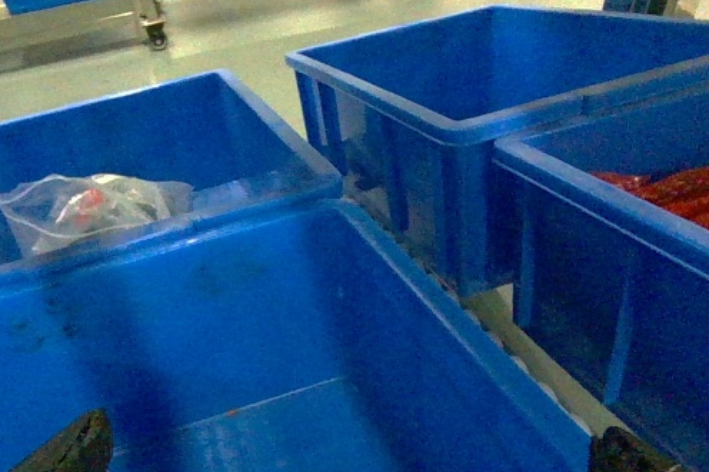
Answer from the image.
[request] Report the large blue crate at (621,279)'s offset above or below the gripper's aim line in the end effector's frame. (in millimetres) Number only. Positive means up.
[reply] -107
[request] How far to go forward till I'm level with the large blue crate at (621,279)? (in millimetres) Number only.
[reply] 246
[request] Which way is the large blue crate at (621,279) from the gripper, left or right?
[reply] right
